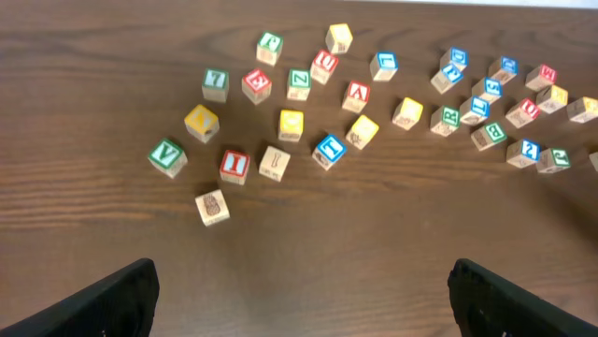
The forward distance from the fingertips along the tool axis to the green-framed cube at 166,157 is 25.1 centimeters.
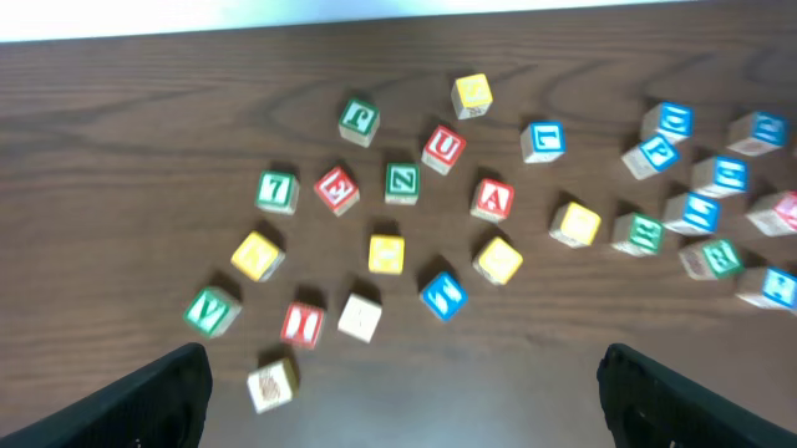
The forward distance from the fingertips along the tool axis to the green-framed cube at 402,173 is 28.1 centimeters.
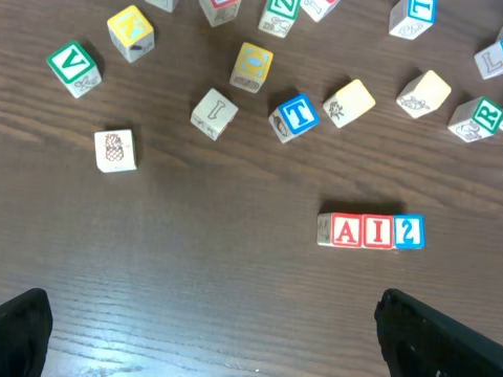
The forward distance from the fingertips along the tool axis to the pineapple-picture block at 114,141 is 20.0 centimeters.
